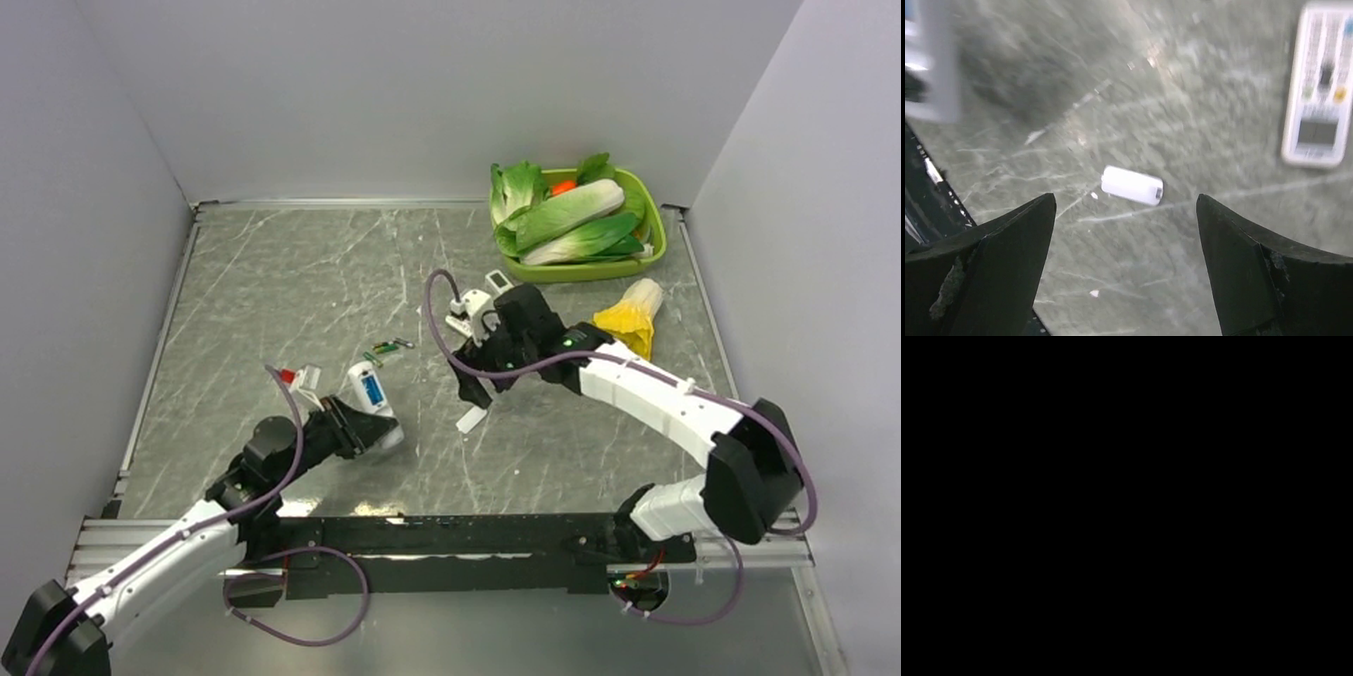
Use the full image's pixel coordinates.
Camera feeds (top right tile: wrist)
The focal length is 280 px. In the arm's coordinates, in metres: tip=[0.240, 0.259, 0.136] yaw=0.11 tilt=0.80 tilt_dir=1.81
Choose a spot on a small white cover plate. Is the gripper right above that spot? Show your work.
Small white cover plate: at (1132, 185)
Spot straight below the gripper: (1147, 175)
Error right in the image: about -0.014 m
Error up in the image: about -0.010 m
Image right, in the arm's axes = (cos(yaw), sin(yaw)) = (cos(0.11), sin(0.11)) = (0.994, 0.110)
Image up, in the arm's axes = (-sin(yaw), cos(yaw)) = (-0.110, 0.994)
Move = error right * image right + error up * image up = -0.014 * (0.994, 0.110) + (-0.010) * (-0.110, 0.994) = (-0.013, -0.011) m
Goal = tip + move = (0.240, 0.259) + (-0.013, -0.011) = (0.227, 0.248) m
Length of the move = sqrt((-0.013)^2 + (-0.011)^2) = 0.017 m
Lined up (within 0.02 m)? 0.017 < 0.02, so yes
